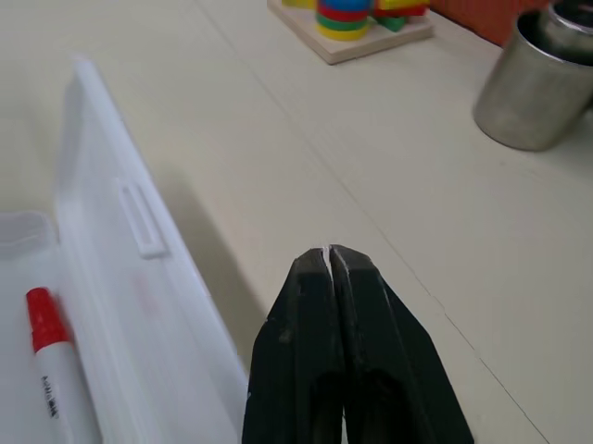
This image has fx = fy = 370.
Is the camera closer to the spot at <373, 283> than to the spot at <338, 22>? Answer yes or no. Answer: yes
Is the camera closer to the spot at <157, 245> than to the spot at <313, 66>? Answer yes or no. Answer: yes
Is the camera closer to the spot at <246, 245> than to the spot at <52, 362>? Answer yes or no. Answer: no
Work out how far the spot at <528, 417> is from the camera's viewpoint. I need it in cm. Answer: 16.9 cm from the camera.
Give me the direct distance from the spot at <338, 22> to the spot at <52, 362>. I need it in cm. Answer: My estimate is 32.2 cm.
